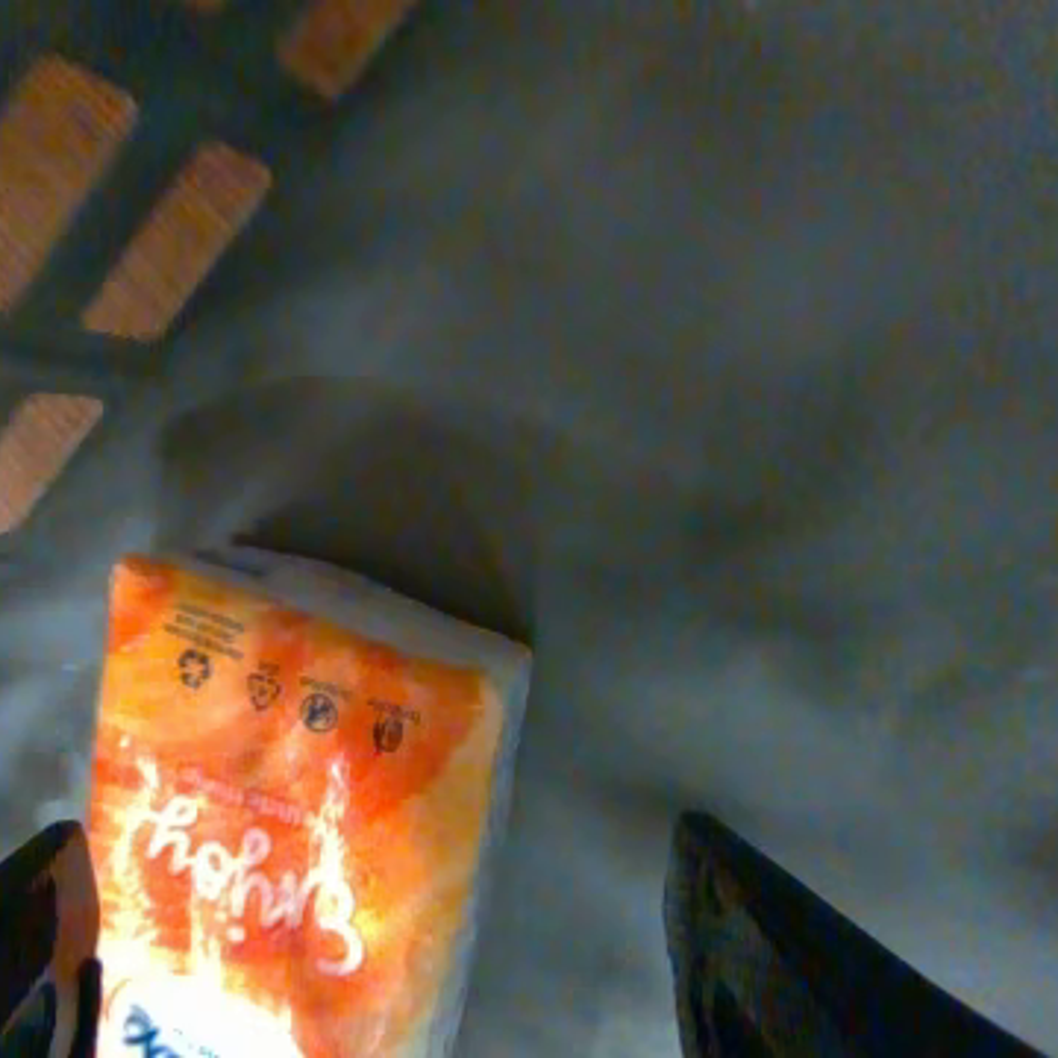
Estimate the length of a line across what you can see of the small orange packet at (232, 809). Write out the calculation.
True span ≈ 5.1 cm
Edge pixels: (91, 793), (491, 839)
Span in the image = √((491 - 91)² + (839 - 793)²) = 403 px
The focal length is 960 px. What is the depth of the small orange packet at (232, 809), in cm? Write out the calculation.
Depth = focal length × true span / span in the image = 960 × 5.1 / 403 = 12.1 cm
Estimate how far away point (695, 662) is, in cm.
10.6
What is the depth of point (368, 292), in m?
0.115
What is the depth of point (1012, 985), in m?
0.098
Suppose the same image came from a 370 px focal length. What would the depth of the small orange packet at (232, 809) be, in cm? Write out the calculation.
Depth = focal length × true span / span in the image = 370 × 5.1 / 403 = 4.7 cm
